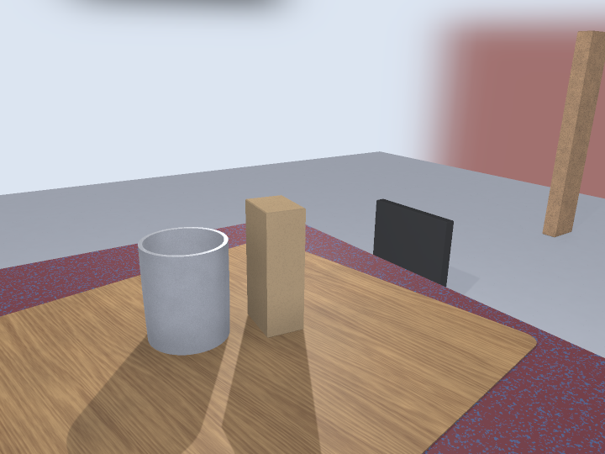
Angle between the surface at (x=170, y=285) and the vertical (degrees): 0°
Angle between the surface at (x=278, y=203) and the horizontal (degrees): 0°
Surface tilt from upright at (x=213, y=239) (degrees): 0°
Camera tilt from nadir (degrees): 72°
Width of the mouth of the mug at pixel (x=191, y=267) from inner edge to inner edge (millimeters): 66 mm
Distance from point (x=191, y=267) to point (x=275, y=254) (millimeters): 70 mm
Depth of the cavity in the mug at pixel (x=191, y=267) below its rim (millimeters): 82 mm
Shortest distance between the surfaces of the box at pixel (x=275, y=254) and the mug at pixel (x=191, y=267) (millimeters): 22 mm
